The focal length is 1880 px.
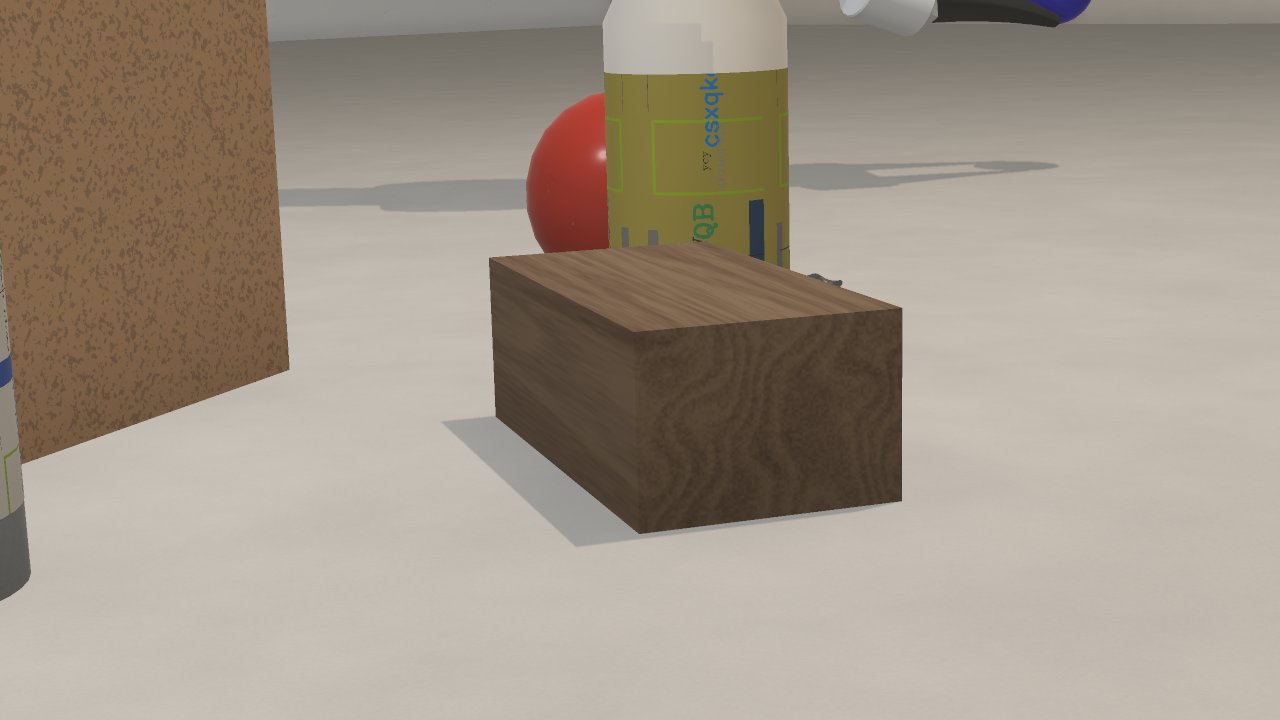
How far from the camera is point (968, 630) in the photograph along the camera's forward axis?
31.7cm

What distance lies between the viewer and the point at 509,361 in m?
0.464

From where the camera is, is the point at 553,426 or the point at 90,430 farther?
the point at 90,430

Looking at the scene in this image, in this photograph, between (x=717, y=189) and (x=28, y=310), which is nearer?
(x=28, y=310)

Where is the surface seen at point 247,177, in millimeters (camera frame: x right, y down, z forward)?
(-110, -51, 525)

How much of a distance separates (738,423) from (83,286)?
181mm

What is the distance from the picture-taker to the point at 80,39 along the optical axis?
18.03 inches

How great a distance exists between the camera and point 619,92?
526mm

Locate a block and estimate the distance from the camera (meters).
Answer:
(698, 382), 0.375 meters

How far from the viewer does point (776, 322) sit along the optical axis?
379 millimetres

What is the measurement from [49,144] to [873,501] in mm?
215

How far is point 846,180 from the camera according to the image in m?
1.010

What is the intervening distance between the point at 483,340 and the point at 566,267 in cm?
13.6

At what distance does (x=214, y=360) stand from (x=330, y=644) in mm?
212

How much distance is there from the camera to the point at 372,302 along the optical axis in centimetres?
66.2

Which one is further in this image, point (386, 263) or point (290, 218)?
point (290, 218)

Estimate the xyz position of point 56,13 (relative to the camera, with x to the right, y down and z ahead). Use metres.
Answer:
(-0.140, -0.083, 0.450)

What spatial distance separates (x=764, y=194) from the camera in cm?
52.7
